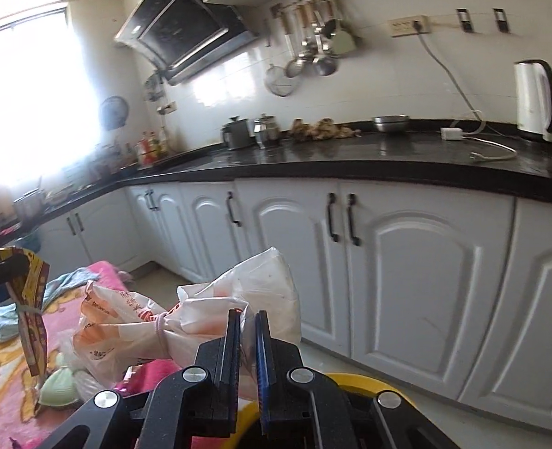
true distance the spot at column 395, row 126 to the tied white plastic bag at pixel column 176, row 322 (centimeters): 94.3
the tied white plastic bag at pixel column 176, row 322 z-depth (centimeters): 14.3
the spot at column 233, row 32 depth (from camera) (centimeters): 117.2
